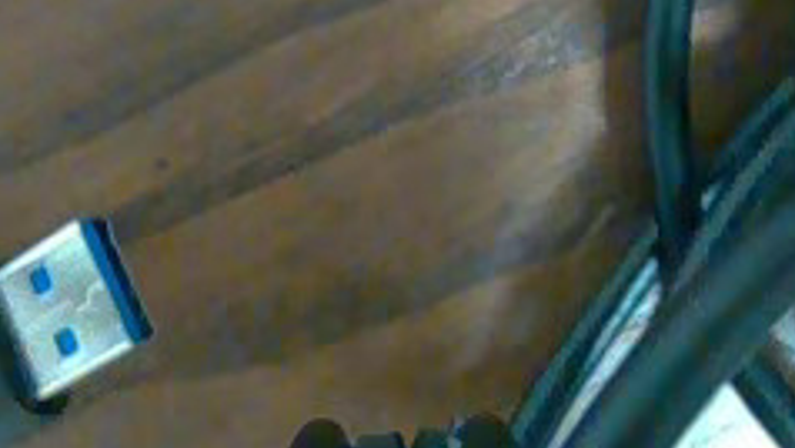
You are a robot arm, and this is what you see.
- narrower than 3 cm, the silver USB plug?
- Yep
